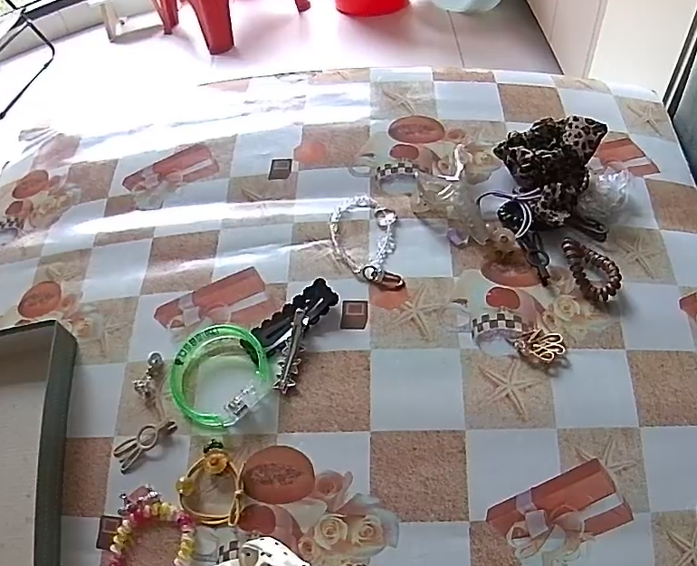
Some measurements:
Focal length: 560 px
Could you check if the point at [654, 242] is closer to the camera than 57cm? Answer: Yep.
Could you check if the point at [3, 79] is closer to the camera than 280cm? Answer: Yep.
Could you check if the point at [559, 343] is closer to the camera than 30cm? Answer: Nope.
